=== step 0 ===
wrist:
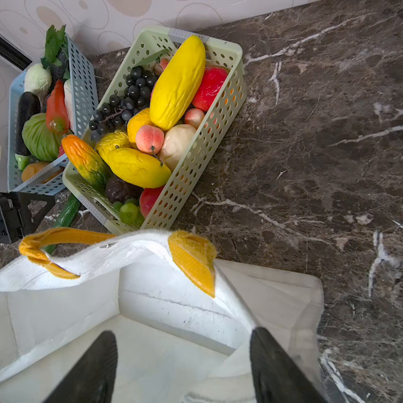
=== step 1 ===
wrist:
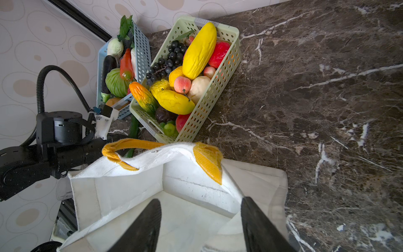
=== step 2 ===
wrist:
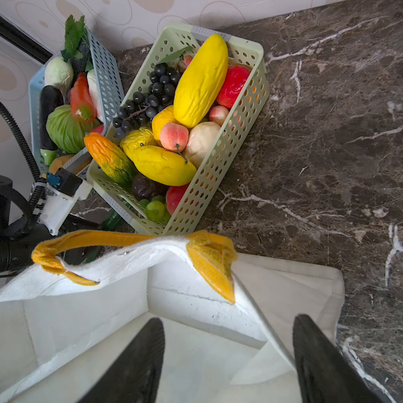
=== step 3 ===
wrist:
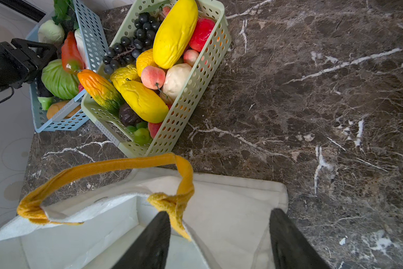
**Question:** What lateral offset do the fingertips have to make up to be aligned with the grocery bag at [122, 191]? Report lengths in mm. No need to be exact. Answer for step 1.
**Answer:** left 152mm

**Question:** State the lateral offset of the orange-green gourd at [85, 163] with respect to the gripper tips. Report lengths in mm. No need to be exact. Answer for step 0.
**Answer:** left 160mm

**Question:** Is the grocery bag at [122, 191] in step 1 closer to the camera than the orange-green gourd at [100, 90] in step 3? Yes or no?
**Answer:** yes

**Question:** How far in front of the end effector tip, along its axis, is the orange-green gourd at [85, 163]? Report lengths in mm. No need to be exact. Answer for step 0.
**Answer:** 320mm

